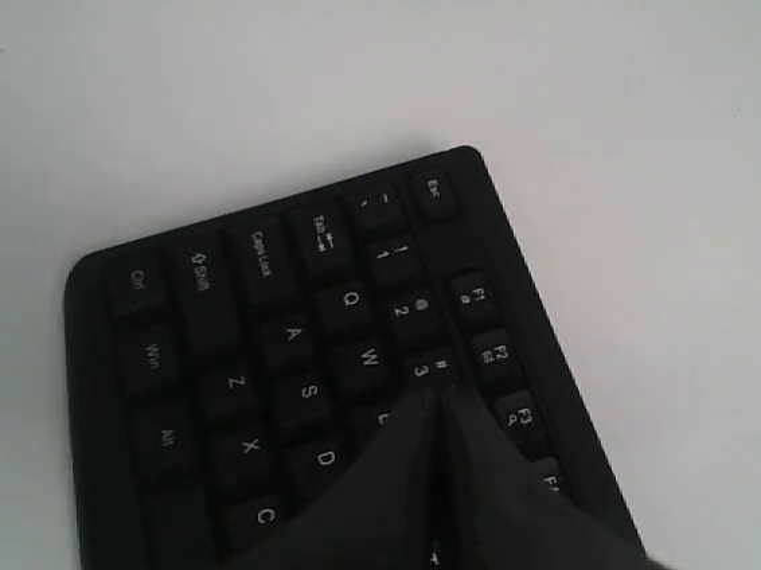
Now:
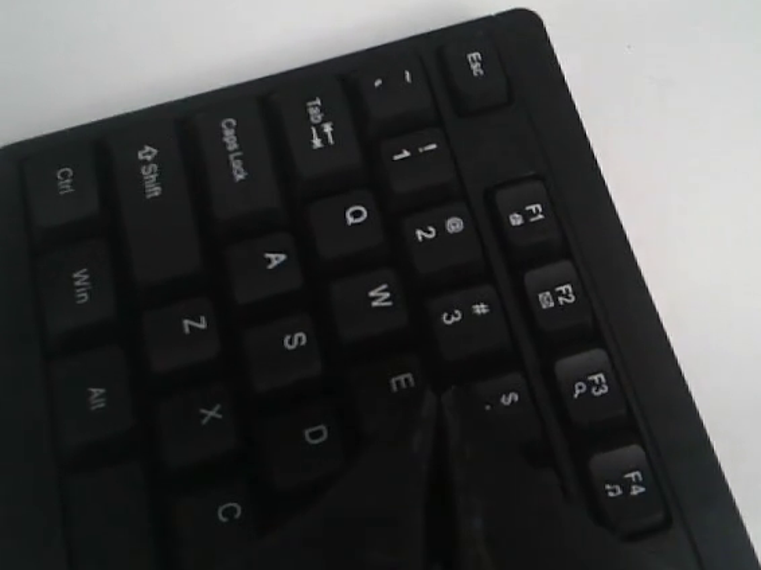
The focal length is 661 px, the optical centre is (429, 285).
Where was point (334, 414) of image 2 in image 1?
[339, 443]
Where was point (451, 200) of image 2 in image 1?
[419, 287]
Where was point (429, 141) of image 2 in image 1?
[402, 244]
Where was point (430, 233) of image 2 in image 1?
[405, 310]
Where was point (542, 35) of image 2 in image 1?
[481, 165]
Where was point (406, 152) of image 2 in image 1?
[386, 252]
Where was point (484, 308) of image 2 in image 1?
[444, 363]
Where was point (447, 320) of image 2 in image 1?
[418, 373]
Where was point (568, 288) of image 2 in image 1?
[503, 348]
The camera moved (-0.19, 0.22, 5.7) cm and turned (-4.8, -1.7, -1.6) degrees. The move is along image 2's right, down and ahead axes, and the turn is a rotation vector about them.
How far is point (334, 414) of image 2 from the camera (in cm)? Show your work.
Match in image 1: (339, 443)
Lens distortion: small
Corrected for the turn = (339, 443) rotated by (4.8, 1.7, 1.6) degrees = (357, 383)
Disparity in y = 383 − 414 = -31 px
Pixels from centre = 383 − 285 = 98 px
Depth = (focal length × move down − pixels from centre × move ahead) ÷ disparity = (661 × 0.22 − 98 × 5.7) ÷ (-31) = (145.42 − 558.6) ÷ (-31) = -413.18 ÷ (-31) = 13.3 cm
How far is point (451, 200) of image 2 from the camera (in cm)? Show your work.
Match in image 1: (419, 287)
Lens distortion: small
Corrected for the turn = (419, 287) rotated by (4.8, 1.7, 1.6) degrees = (439, 232)
Disparity in y = 232 − 200 = 32 px
Pixels from centre = 232 − 285 = -53 px
Depth = (focal length × move down − pixels from centre × move ahead) ÷ disparity = (661 × 0.22 − (-53) × 5.7) ÷ 32 = (145.42 − (-302.1)) ÷ 32 = 447.52 ÷ 32 = 14.0 cm
